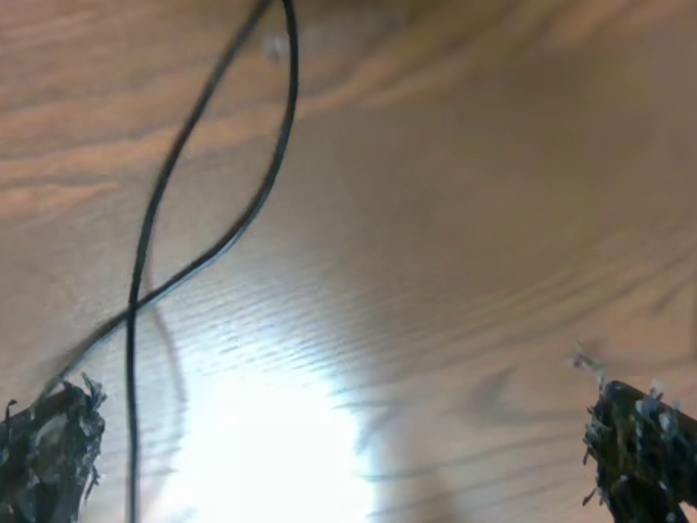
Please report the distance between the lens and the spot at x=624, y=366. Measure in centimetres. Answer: About 33.2 centimetres.
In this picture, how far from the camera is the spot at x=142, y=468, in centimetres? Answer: About 29.7 centimetres.
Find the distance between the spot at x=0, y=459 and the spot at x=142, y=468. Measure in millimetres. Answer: About 255 millimetres.
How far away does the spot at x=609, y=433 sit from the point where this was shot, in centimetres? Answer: About 8.6 centimetres.
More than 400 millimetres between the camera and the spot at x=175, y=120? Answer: No.
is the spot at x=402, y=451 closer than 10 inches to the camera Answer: No.
